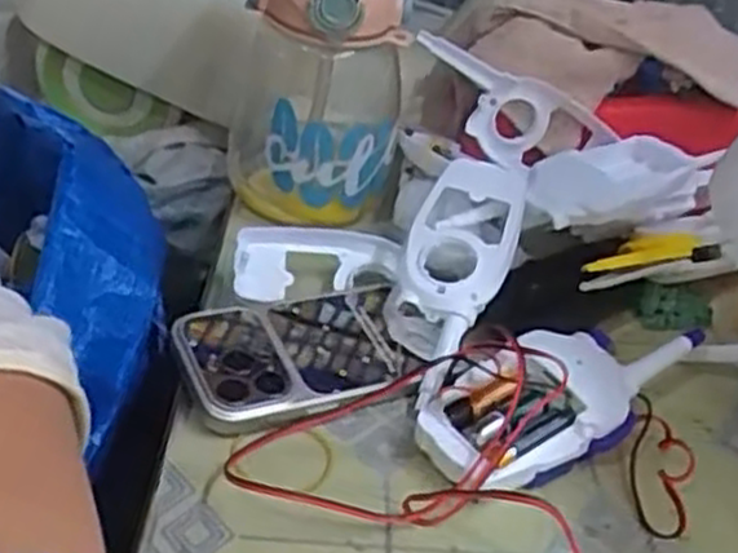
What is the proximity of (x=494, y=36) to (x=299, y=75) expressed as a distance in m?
0.152

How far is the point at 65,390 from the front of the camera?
29.1cm

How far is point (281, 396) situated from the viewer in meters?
0.446

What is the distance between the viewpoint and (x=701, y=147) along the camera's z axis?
587 millimetres

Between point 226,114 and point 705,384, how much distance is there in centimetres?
43.9

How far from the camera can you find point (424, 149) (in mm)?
633

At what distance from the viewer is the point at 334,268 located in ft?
1.892

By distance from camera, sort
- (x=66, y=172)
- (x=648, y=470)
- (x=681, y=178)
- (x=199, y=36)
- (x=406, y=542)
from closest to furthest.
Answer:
(x=406, y=542)
(x=648, y=470)
(x=66, y=172)
(x=681, y=178)
(x=199, y=36)

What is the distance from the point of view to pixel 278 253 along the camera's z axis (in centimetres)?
54.9

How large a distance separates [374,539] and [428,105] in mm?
406

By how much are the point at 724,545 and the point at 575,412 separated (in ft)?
0.275

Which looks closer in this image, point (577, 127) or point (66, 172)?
point (66, 172)

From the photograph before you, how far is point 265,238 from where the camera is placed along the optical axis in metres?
0.548

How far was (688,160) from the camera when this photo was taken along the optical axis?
563 mm

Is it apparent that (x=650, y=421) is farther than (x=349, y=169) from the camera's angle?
No

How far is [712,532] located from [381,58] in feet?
1.252

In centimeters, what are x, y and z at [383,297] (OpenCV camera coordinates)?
(0.8, 1.2, 53.0)

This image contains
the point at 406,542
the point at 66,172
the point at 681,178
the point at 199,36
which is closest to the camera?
the point at 406,542

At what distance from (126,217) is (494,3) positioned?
28.2 cm

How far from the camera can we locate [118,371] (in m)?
0.456

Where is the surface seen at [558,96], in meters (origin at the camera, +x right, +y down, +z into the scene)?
(0.120, -0.114, 0.595)

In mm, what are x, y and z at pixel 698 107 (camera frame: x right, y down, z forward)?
(209, -107, 598)

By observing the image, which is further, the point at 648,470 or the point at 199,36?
the point at 199,36
